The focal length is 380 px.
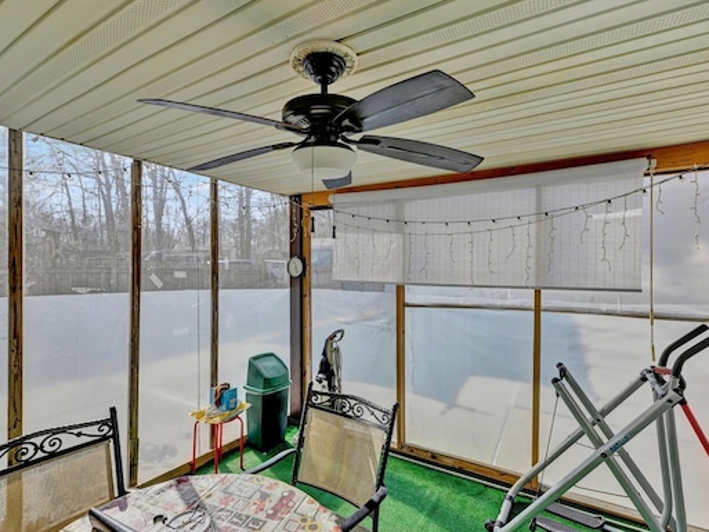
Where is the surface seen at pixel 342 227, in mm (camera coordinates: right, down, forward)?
(-138, -401, 3981)

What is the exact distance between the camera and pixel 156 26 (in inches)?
50.5

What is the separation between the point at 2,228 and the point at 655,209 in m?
4.30

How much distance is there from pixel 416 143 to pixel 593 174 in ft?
6.49

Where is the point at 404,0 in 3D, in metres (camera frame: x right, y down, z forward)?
(0.15, -0.80, 1.18)

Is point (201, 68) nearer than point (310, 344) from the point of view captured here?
Yes

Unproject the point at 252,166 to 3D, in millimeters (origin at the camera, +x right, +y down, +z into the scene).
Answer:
(-833, -803, 3072)

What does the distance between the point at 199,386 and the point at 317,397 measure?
147cm

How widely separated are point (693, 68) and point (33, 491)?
11.1 ft

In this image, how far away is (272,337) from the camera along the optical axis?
4.21 m

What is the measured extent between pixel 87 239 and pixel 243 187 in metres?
1.54

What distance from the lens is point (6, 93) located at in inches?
69.2

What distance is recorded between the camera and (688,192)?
9.06 feet

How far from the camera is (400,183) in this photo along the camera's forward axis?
3661 mm

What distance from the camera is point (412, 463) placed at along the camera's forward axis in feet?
11.7

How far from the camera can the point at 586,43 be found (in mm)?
1425

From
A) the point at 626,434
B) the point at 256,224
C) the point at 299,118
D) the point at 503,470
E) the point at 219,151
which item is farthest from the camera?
the point at 256,224

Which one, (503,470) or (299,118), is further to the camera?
(503,470)

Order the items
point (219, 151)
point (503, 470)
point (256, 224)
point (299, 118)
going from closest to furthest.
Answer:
point (299, 118), point (219, 151), point (503, 470), point (256, 224)

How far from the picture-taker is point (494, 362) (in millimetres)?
3386

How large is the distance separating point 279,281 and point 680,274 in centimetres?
345

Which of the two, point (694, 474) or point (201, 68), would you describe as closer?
point (201, 68)

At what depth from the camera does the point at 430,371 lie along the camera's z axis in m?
3.67
